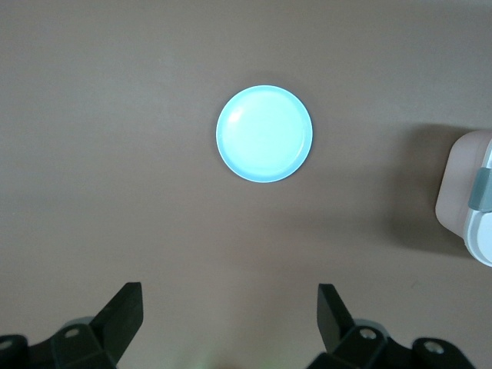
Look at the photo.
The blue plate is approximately 186 mm in width.
